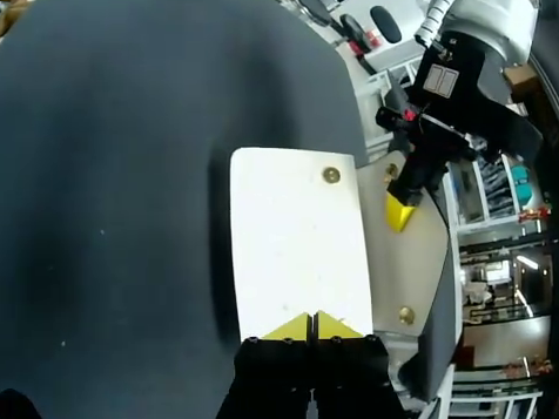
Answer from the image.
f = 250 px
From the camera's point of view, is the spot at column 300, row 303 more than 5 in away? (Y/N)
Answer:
Y
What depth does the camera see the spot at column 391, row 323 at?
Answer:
Close to 221 mm.
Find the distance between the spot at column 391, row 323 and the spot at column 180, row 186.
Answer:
Around 256 mm, point to point.
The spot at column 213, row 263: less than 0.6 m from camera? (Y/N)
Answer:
Y
